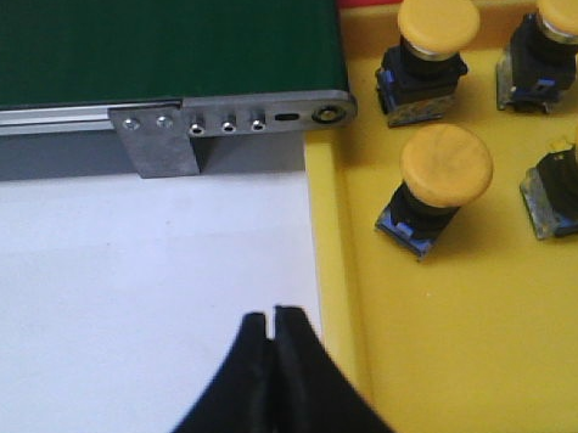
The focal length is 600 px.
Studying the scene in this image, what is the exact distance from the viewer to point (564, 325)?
0.301 meters

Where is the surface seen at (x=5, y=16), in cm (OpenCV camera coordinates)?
(-13.8, -9.8, 28.7)

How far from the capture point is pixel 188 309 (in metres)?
0.305

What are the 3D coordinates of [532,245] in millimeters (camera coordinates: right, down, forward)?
(125, 15, 316)

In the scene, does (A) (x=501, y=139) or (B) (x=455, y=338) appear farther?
(A) (x=501, y=139)

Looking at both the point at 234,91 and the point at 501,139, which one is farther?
the point at 501,139

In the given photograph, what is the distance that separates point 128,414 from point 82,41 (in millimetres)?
178

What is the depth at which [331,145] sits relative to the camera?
1.004ft

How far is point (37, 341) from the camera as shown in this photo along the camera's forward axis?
0.298 meters

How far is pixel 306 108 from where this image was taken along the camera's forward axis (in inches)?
10.85

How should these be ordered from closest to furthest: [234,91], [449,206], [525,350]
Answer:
[449,206]
[234,91]
[525,350]

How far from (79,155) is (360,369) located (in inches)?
7.65

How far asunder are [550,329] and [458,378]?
0.172 ft

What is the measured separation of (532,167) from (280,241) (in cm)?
14.4

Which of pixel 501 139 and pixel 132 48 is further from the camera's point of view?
pixel 501 139

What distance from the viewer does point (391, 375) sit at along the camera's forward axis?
0.293m

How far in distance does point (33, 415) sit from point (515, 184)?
0.889 ft

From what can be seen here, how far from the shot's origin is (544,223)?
0.306 m

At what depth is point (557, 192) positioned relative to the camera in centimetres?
29.3

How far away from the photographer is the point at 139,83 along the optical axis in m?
0.273

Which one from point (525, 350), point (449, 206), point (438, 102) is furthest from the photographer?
point (438, 102)

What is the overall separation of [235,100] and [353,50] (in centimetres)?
11.7

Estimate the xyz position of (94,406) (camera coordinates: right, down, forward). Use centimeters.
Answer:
(-9.2, 9.0, 28.7)
